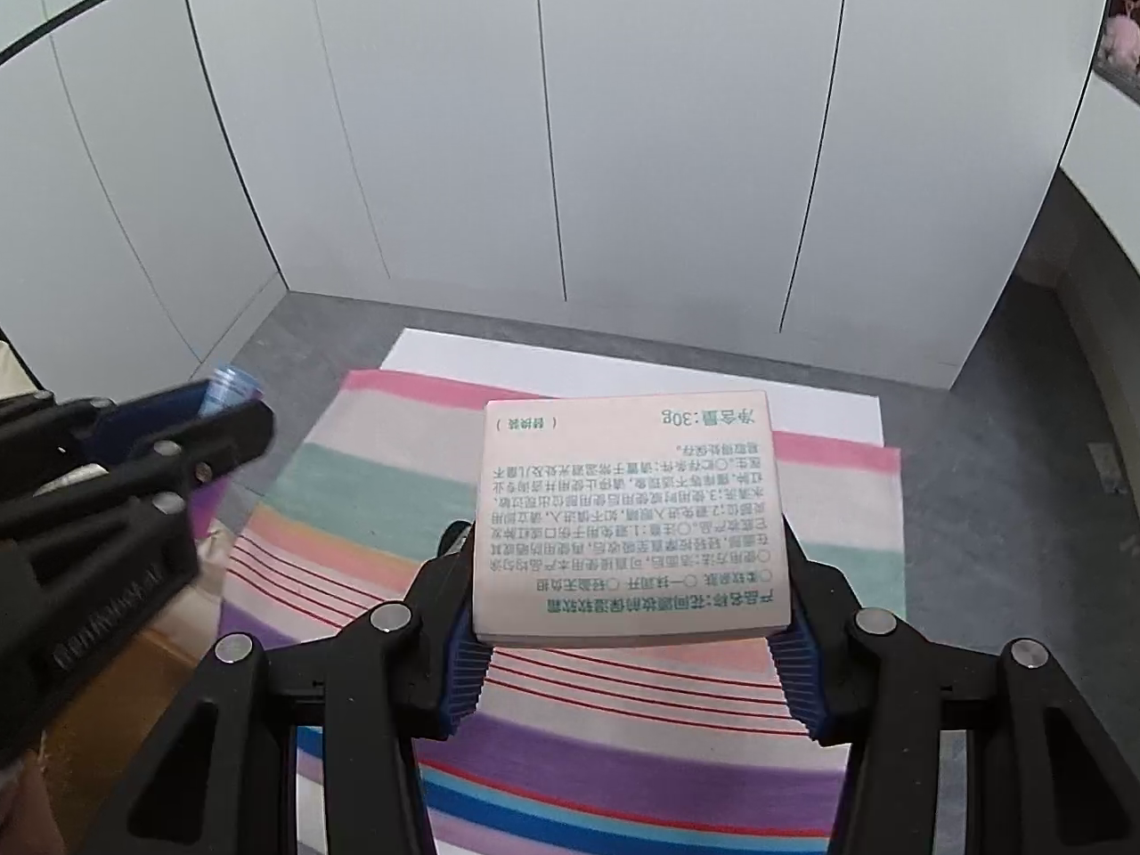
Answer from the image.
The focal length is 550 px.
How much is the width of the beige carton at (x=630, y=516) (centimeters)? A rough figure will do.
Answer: The beige carton at (x=630, y=516) has a width of 5 cm.
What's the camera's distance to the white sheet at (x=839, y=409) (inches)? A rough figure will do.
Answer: The camera is separated from the white sheet at (x=839, y=409) by 21 in.
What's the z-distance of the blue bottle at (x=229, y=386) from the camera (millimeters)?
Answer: The blue bottle at (x=229, y=386) is at a depth of 140 mm.
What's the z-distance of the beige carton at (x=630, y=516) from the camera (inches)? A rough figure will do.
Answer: Looking through the camera, the beige carton at (x=630, y=516) is about 3 in away.
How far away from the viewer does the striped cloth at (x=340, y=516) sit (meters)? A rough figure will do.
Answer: The striped cloth at (x=340, y=516) has a depth from the camera of 0.45 m.
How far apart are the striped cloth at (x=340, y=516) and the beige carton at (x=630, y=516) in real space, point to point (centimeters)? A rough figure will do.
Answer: A string stretched from the striped cloth at (x=340, y=516) to the beige carton at (x=630, y=516) would measure 47 cm.
